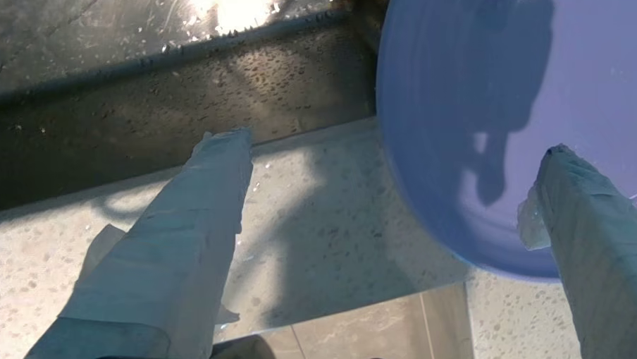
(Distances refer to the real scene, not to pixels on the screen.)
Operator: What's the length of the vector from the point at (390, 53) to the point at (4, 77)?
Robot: Roughly 38.1 cm.
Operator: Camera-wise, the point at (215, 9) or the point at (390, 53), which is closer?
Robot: The point at (390, 53).
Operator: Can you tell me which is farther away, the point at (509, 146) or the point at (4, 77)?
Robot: The point at (4, 77).
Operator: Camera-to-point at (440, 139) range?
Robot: Roughly 19.6 cm.
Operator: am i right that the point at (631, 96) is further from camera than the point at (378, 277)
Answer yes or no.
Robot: No.
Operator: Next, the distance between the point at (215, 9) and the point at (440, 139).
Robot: Roughly 26.2 cm.
